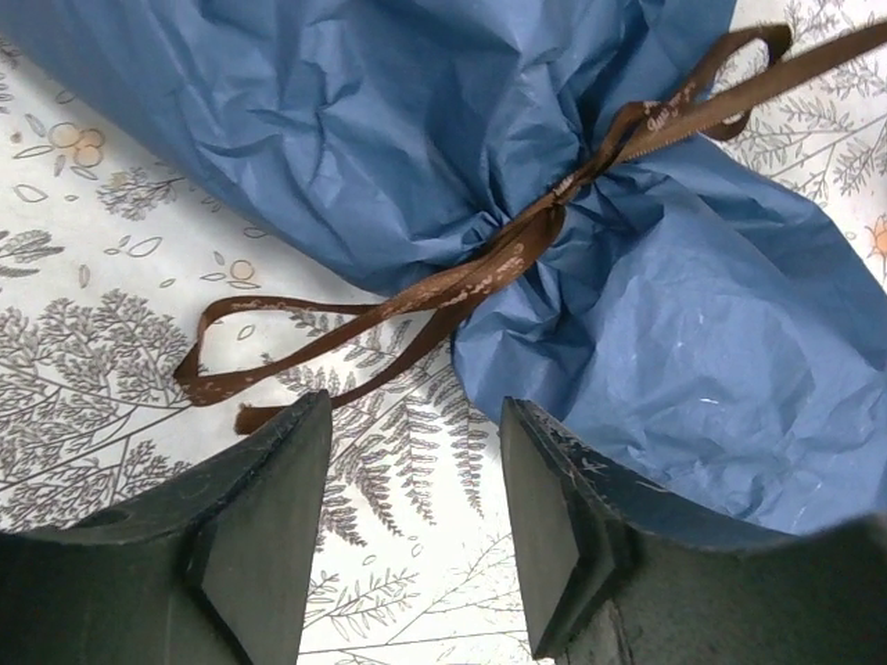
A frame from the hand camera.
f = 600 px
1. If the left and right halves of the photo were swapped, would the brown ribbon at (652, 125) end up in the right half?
No
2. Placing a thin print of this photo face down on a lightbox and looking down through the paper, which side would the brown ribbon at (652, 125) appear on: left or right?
Left
